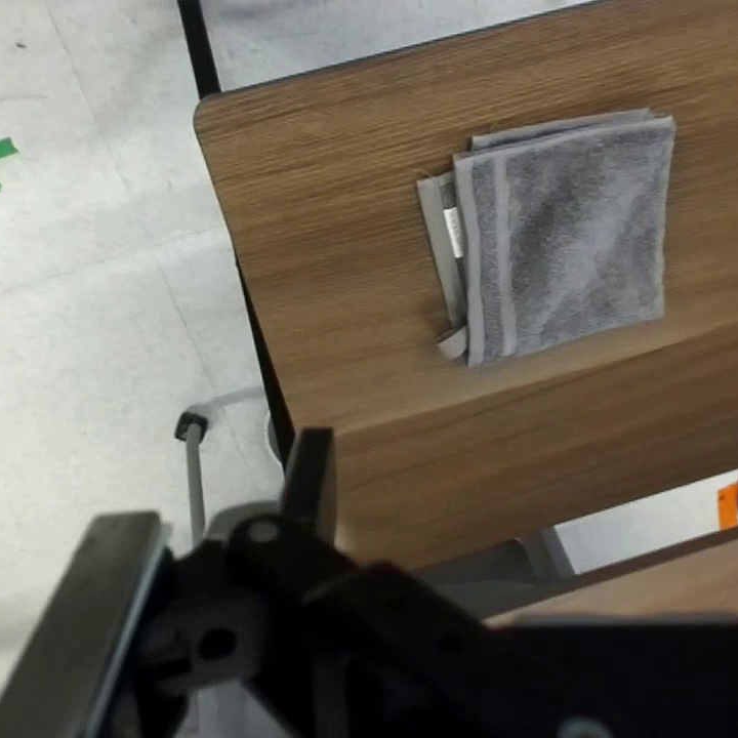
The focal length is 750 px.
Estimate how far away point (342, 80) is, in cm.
51.7
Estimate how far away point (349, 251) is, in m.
0.562
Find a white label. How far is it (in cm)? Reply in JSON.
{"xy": [450, 213], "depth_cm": 56.9}
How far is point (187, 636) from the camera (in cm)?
10.2
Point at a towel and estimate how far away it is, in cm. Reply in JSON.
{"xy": [564, 191], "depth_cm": 56.6}
